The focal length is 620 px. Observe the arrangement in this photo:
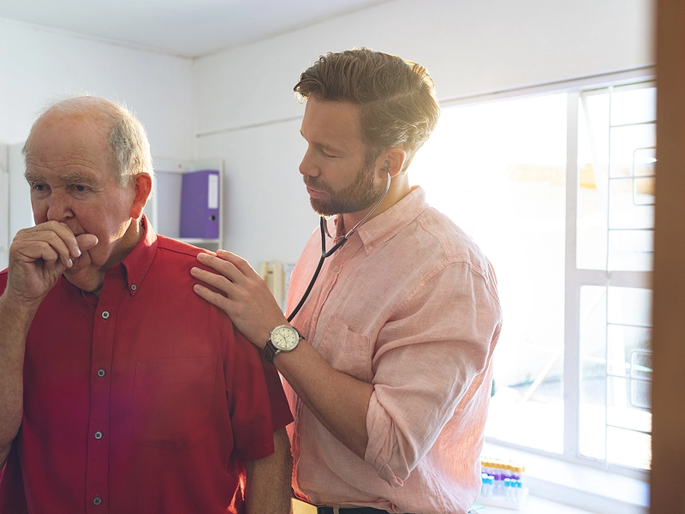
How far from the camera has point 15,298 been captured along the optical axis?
1.14 meters

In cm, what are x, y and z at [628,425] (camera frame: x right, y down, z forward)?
(130, 77, 288)

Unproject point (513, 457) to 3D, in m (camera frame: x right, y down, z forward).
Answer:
(0.86, 1.01, 3.16)

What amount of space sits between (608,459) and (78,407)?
249cm

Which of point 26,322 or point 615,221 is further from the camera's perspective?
point 615,221

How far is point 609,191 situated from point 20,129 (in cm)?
334

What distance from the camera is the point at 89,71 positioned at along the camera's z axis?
13.3 feet

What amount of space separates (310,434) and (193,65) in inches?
149

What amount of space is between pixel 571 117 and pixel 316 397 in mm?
2165

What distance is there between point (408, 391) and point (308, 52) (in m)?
3.00

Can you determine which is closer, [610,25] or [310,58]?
[610,25]

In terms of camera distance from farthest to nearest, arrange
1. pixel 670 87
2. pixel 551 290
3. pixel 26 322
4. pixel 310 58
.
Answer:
pixel 551 290, pixel 310 58, pixel 26 322, pixel 670 87

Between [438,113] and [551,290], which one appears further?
[551,290]

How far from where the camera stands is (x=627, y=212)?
2.83 meters

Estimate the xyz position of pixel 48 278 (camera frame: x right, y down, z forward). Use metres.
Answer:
(-0.55, 0.04, 1.14)

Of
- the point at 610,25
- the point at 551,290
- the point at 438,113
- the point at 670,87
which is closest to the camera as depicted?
the point at 670,87

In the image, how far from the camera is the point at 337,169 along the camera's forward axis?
139 cm

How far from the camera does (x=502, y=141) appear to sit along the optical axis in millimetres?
4469

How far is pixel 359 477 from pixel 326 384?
24cm

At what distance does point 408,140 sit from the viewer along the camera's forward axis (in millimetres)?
1454

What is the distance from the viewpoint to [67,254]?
113cm

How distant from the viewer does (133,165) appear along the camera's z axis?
1284 millimetres

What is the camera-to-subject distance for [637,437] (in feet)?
9.57
